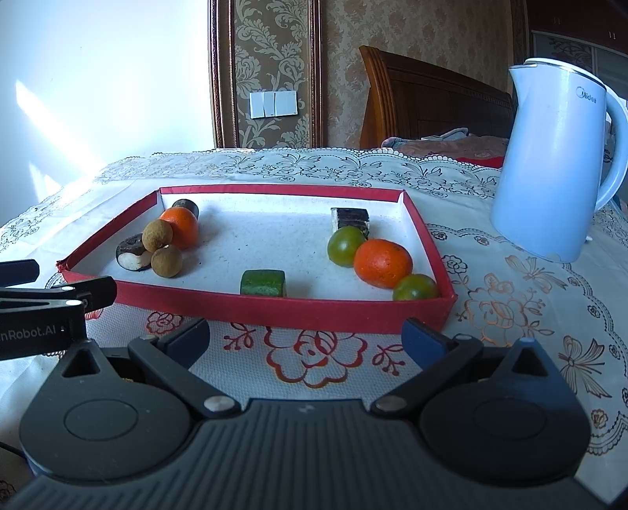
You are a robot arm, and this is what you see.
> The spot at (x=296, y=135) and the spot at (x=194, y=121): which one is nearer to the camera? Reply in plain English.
Of the spot at (x=194, y=121) and the spot at (x=296, y=135), the one nearer the lens is the spot at (x=194, y=121).
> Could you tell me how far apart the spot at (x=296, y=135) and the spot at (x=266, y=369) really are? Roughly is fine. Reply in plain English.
Measured in 3D, the distance from the spot at (x=296, y=135) to the spot at (x=266, y=369) is 974 millimeters.
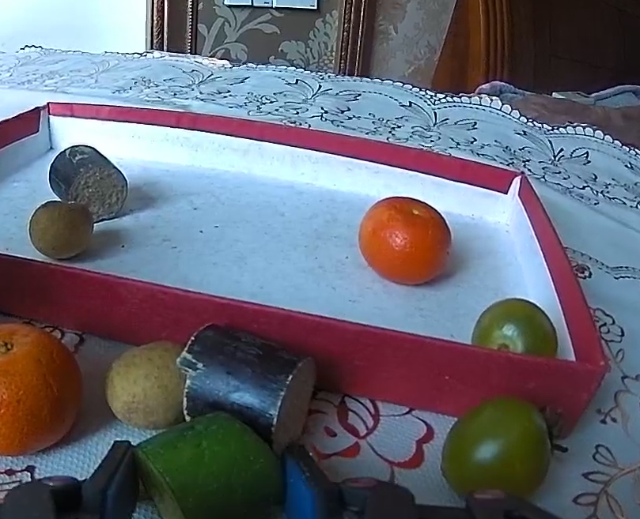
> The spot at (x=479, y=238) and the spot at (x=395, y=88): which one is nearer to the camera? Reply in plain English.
Of the spot at (x=395, y=88) and the spot at (x=479, y=238), the one nearer the lens is the spot at (x=479, y=238).
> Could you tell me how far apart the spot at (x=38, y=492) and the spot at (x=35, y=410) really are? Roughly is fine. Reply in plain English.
Measured in 3D, the distance from the spot at (x=38, y=492) to the spot at (x=35, y=410) is 73 millimeters.
